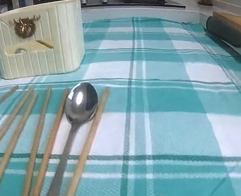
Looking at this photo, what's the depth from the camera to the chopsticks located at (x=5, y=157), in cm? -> 19.6 cm.
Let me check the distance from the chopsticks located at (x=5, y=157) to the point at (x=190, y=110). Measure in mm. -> 218 mm.
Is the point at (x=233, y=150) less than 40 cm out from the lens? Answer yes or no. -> Yes.
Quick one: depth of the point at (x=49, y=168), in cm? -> 18.9 cm.
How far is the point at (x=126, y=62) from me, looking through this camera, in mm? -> 414 mm.
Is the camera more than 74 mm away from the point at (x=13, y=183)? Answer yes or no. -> Yes.
